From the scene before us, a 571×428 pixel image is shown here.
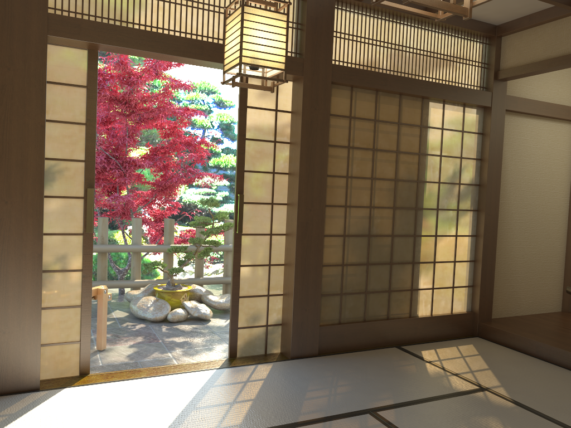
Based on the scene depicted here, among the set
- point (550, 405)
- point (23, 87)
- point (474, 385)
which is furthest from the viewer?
point (474, 385)

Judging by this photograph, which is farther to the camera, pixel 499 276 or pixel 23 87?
pixel 499 276

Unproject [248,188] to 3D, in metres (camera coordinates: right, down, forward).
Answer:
(-0.29, -0.20, 3.91)

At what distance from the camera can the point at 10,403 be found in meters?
2.92

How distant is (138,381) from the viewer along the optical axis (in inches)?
132

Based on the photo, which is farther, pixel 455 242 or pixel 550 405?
pixel 455 242

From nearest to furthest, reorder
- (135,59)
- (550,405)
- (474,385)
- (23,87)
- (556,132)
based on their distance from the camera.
1. (23,87)
2. (550,405)
3. (474,385)
4. (556,132)
5. (135,59)

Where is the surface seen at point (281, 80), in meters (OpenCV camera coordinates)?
(-0.02, -0.59, 2.17)

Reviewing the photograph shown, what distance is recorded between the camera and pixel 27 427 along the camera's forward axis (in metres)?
2.65

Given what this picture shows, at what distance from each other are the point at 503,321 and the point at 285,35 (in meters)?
3.97

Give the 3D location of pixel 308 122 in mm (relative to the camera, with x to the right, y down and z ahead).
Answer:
(181, -718, 3873)

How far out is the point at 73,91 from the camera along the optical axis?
331 centimetres

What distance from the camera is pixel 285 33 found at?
2.17m

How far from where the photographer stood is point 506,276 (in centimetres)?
507

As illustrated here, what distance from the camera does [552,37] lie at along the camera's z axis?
14.0ft

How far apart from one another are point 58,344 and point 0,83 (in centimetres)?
172

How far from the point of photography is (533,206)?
5.19 m

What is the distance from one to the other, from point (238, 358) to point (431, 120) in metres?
2.70

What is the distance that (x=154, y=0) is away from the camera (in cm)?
339

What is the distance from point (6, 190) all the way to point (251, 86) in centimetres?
177

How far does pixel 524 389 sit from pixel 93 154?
3.43 meters

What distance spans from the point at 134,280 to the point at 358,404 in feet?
12.2
